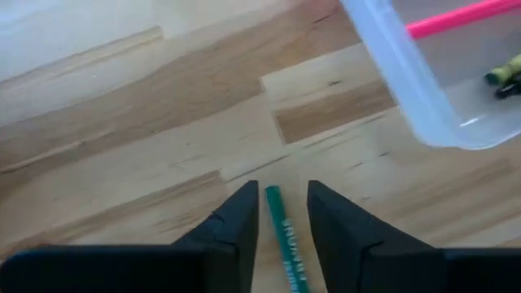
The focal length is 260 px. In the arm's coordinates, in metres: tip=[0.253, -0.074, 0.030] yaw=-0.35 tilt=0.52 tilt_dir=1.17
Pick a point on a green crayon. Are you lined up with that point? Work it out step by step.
Green crayon: pixel (283, 232)
Going straight down, the gripper lands at: (278, 194)
Gap right in the image ≈ 0.003 m
Gap up in the image ≈ -0.021 m
Image right, in the arm's axes = (cos(yaw), sin(yaw)) = (cos(-0.35), sin(-0.35)) = (0.939, -0.343)
Image up, in the arm's axes = (-sin(yaw), cos(yaw)) = (0.343, 0.939)
Move = gap right * image right + gap up * image up = 0.003 * (0.939, -0.343) + (-0.021) * (0.343, 0.939) = (-0.004, -0.021) m
Target = tip + move = (0.253, -0.074) + (-0.004, -0.021) = (0.249, -0.095) m
Length of the move = sqrt((-0.004)^2 + (-0.021)^2) = 0.021 m
Lined up (within 0.02 m)? 0.021 >= 0.02, so no
